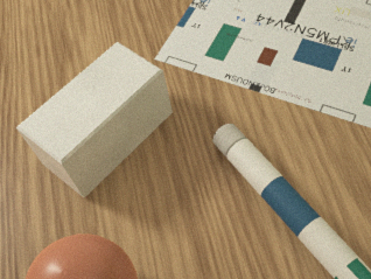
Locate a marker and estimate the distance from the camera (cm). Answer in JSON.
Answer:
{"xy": [310, 228], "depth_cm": 18.8}

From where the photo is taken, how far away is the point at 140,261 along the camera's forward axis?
7.95 inches

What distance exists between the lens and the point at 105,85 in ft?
0.702

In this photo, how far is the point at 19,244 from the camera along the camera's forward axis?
0.212 meters

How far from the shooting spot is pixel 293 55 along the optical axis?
0.256m

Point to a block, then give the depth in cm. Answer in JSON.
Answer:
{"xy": [98, 118], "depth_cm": 20.4}

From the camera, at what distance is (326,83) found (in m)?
0.243

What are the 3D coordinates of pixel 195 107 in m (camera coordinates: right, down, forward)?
(0.005, -0.016, 0.244)

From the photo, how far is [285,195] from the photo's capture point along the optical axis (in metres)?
0.197

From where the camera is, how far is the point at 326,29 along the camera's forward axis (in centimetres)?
26.3

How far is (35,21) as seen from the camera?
11.42 inches
